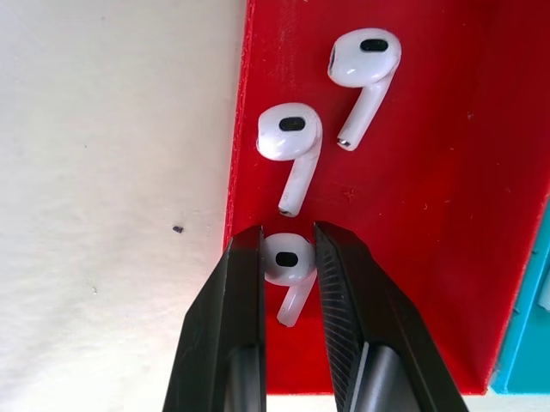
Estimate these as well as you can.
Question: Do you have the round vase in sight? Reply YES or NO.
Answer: NO

